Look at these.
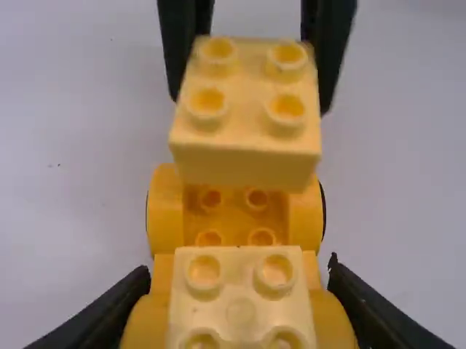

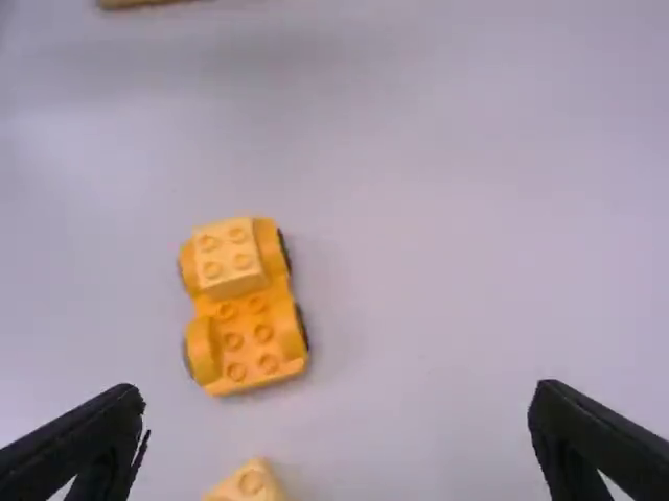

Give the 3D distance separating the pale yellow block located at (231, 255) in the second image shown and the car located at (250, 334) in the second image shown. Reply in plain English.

approx 4.1 centimeters

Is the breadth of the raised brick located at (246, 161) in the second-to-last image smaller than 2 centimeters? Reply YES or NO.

NO

